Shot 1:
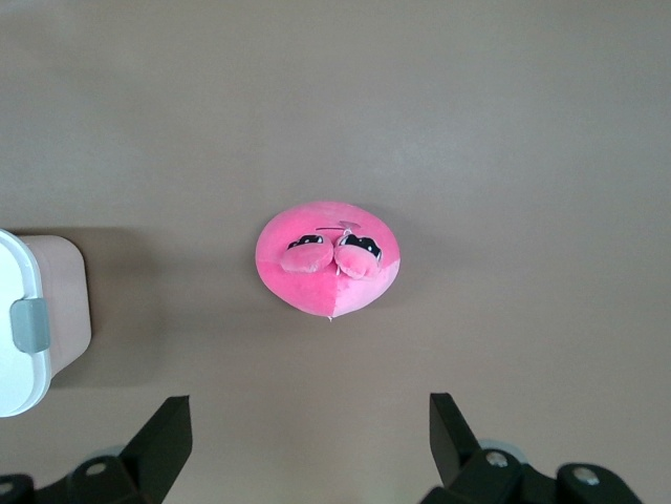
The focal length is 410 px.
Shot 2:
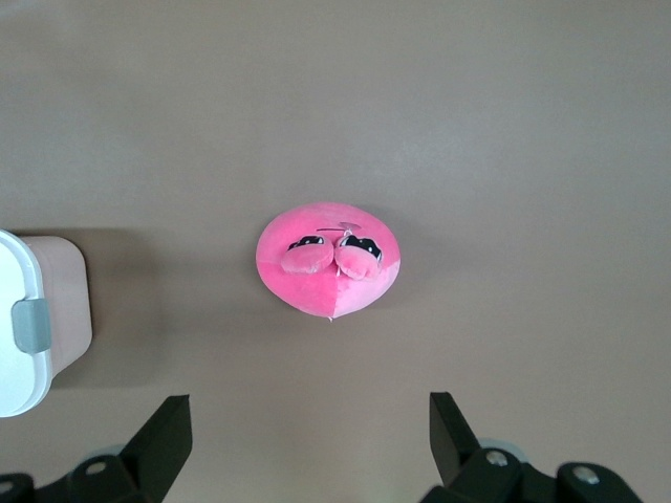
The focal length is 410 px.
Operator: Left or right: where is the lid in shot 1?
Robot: left
